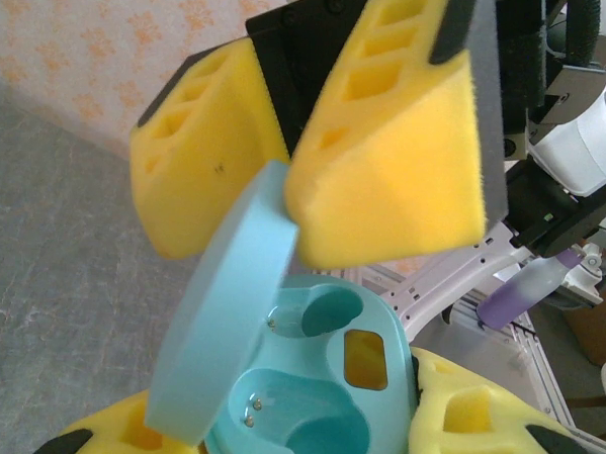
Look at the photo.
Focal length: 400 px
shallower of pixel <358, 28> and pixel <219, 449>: pixel <219, 449>
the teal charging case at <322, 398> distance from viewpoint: 74 mm
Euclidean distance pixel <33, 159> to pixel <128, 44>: 245 mm
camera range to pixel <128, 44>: 671 mm
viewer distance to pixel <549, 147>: 301 mm
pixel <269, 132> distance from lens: 118 mm
